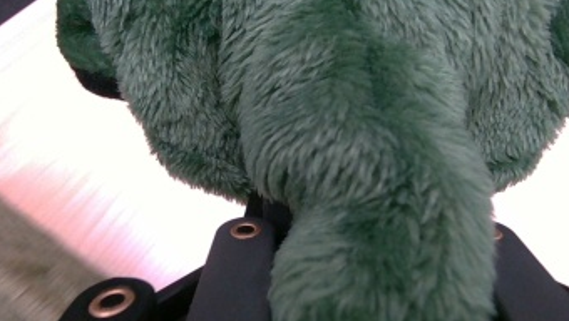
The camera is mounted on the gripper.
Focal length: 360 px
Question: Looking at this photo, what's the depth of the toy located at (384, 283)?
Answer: 5.8 cm

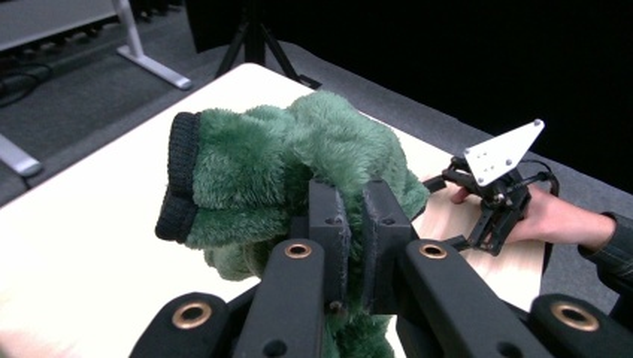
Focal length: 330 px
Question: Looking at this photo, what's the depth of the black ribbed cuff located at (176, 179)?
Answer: 10.9 cm

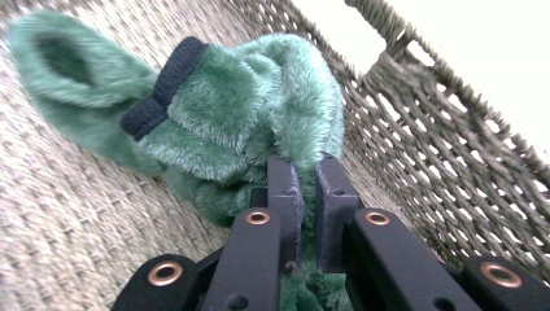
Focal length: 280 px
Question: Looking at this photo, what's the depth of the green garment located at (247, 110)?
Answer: 10.8 cm

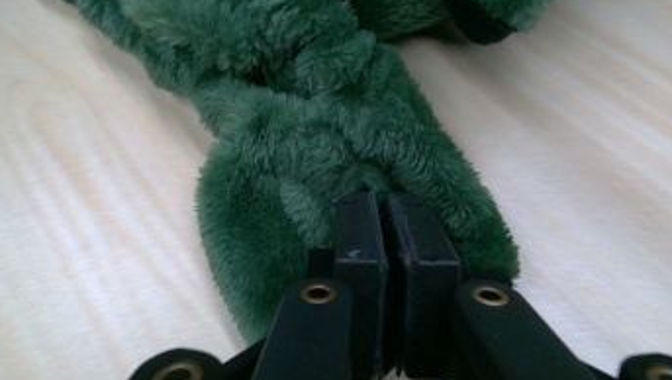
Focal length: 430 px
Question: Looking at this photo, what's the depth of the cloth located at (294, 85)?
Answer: 10.8 cm

